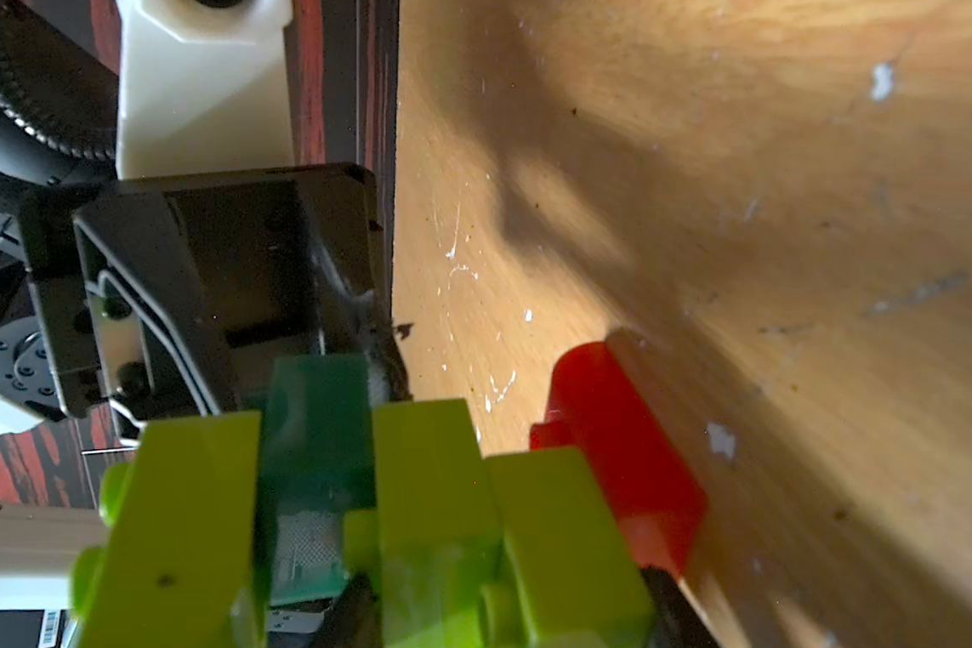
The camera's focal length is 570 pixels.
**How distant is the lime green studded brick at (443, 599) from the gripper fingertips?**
1.4 cm, roughly.

